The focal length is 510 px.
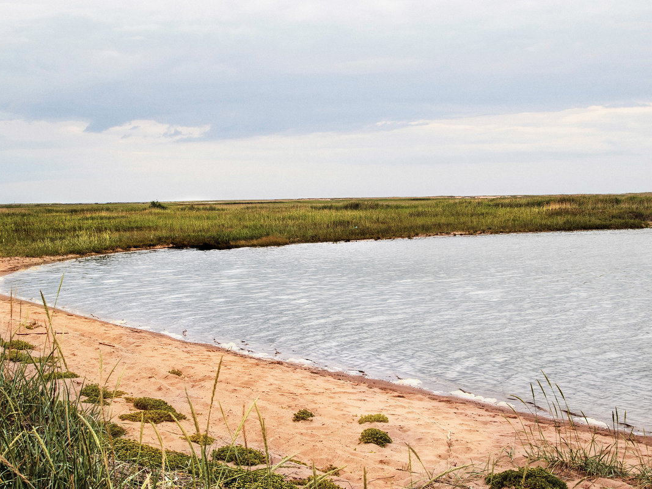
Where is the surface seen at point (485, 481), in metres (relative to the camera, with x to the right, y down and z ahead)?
(1.54, 2.29, 4.93)

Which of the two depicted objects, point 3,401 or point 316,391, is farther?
point 316,391

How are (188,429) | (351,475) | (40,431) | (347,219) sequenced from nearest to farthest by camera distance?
(40,431) → (351,475) → (188,429) → (347,219)

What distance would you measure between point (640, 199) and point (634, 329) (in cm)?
5125

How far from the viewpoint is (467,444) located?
612 centimetres

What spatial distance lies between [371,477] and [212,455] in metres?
2.62

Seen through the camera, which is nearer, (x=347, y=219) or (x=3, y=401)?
(x=3, y=401)

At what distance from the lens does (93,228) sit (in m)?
35.8

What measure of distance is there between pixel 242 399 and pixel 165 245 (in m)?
26.4

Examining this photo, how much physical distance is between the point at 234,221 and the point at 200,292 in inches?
931

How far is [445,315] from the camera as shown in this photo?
1368 centimetres

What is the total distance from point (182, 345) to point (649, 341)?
33.3 feet

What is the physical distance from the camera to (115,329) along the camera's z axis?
38.6 feet

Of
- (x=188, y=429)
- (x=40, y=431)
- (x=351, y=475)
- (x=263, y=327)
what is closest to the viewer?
(x=40, y=431)

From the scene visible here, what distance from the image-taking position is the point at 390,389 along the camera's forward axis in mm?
8460

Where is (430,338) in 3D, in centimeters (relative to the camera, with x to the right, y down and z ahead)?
(237, 213, 1156)

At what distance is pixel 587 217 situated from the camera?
144 ft

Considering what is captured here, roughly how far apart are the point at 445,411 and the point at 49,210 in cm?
6469

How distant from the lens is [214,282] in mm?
19377

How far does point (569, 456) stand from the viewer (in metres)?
5.39

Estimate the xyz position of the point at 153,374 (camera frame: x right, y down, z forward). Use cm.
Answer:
(-293, 220, 848)

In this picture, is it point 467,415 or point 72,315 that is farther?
point 72,315

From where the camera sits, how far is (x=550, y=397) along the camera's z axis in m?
8.36
